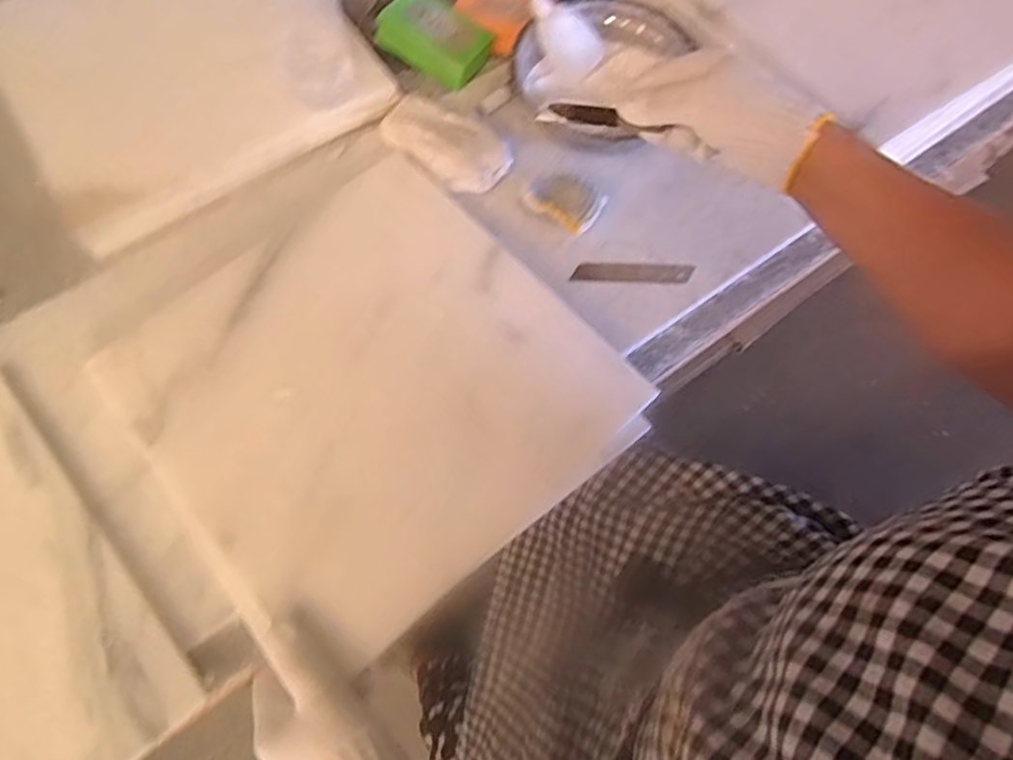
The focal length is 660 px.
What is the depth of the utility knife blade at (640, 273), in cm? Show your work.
Edges: (573, 271), (692, 275)
Physical size ≈ 9.9 cm
Size in pixels = sqrt((692 - 573)^2 + (275 - 271)^2) = 119 px
Depth = focal length * physical size / size in pixels = 660 * 9.9 / 119 = 54.9 cm
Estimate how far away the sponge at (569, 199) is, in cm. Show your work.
Edges: (530, 181), (598, 218)
Physical size ≈ 6.5 cm
Size in pixels = sqrt((598 - 530)^2 + (218 - 181)^2) = 77 px
Depth = focal length * physical size / size in pixels = 660 * 6.5 / 77 = 55.7 cm
